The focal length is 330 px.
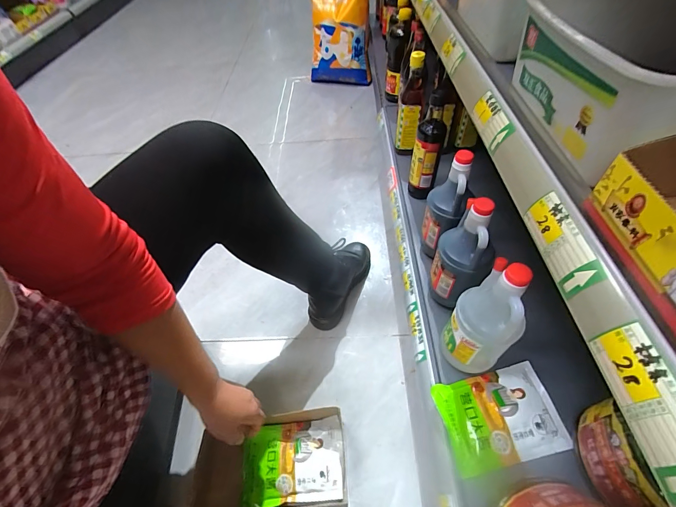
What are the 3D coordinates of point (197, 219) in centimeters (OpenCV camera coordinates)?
(-24.5, -5.9, 56.7)

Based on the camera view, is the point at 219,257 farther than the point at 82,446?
Yes

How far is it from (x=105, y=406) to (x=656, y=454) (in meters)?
0.501

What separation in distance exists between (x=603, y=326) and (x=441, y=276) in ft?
1.001

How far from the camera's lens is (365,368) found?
2.280ft

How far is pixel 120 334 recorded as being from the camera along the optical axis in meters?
0.362

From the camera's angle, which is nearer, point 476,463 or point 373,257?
point 476,463

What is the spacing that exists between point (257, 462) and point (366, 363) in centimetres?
27.4

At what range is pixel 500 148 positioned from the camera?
1.197 ft

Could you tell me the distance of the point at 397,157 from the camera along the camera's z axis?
893mm

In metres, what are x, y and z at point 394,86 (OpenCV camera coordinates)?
(0.175, -0.513, 1.002)

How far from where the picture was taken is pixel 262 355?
72.7 cm

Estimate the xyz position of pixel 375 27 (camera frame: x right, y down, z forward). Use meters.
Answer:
(0.170, -1.013, 1.458)

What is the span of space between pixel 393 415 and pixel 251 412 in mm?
301

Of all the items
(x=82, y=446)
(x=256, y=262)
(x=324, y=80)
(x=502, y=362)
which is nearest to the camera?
(x=82, y=446)

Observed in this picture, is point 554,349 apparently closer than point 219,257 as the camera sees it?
Yes

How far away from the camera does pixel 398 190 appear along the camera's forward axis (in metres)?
0.799

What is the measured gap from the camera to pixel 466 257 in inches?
18.98

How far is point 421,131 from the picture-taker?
65.4 centimetres

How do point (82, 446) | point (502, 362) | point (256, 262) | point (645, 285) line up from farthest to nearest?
point (256, 262)
point (502, 362)
point (82, 446)
point (645, 285)

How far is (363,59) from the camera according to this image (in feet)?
4.528

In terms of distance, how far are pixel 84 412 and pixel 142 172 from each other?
340mm

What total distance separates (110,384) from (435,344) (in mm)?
473
